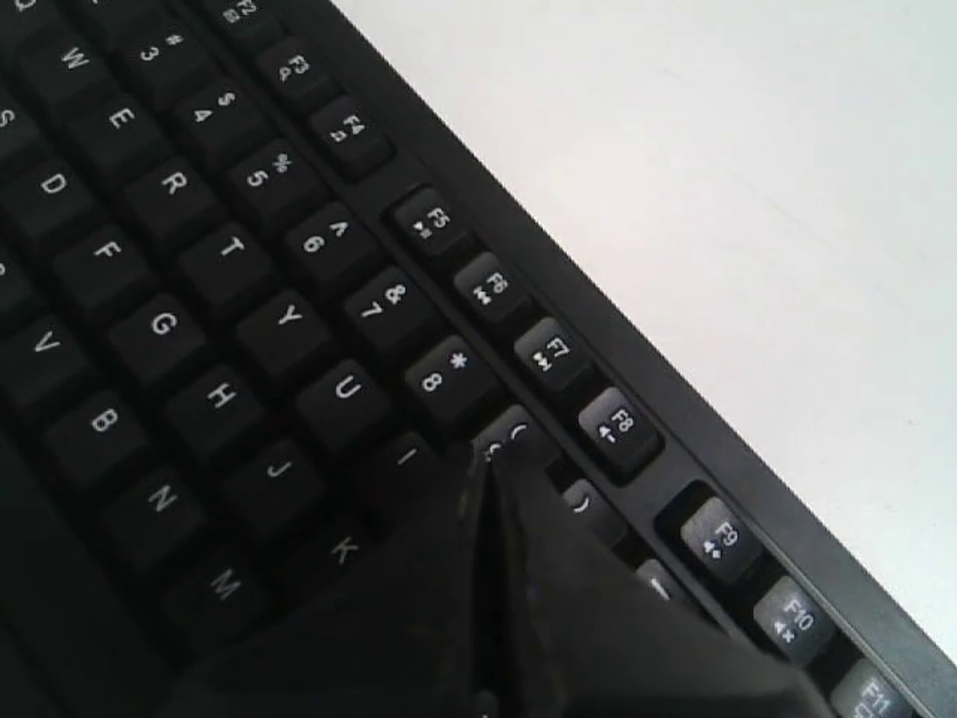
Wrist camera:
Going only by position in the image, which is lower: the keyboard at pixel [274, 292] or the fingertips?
the fingertips
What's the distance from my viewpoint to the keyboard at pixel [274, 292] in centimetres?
approx. 15.1 centimetres
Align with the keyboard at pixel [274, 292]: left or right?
left
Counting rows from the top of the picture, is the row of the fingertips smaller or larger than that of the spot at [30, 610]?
smaller
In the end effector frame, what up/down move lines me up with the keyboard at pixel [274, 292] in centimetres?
up: 2.8 centimetres
